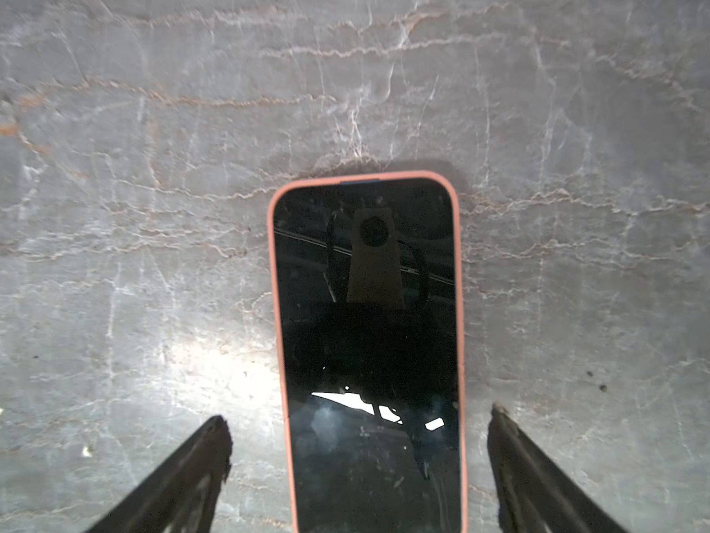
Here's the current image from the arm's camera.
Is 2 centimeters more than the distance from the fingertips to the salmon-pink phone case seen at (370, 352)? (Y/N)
N
